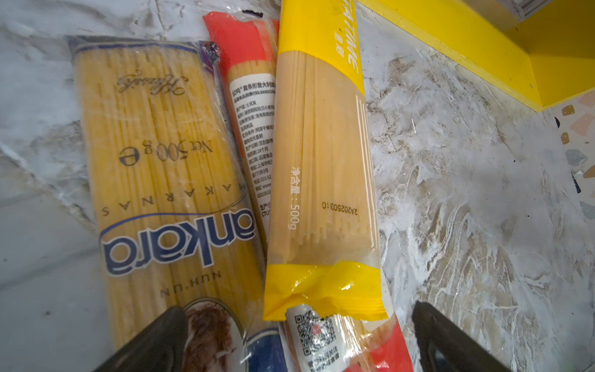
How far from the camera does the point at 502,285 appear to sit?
0.915ft

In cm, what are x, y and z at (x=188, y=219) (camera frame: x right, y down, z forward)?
(-5.7, 1.7, 12.0)

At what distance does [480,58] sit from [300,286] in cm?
45.9

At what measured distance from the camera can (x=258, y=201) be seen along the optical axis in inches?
5.92

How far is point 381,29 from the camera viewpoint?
0.937 ft

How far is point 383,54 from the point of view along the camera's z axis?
0.276m

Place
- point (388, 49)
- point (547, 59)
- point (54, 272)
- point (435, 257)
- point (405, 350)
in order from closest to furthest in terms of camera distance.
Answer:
point (54, 272)
point (405, 350)
point (435, 257)
point (388, 49)
point (547, 59)

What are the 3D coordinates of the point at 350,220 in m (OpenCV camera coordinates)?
(0.030, 0.019, 0.131)

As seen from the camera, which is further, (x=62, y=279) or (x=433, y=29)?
(x=433, y=29)

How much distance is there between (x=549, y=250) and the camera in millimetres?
355

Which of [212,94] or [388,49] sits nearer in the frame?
[212,94]

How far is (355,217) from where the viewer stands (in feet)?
0.442

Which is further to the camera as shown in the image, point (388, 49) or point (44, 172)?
point (388, 49)

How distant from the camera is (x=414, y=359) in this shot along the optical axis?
0.650 ft

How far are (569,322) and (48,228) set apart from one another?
0.606m

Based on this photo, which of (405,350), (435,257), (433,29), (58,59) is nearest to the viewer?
(58,59)

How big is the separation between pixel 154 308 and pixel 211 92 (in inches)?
4.52

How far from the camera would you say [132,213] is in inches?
4.42

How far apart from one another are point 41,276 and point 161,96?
0.103 m

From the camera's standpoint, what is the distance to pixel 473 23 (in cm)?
38.5

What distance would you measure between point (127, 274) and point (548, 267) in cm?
52.7

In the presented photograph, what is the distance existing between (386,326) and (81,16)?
27.9 centimetres

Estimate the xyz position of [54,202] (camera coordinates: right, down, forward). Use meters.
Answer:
(-0.129, 0.008, 0.123)
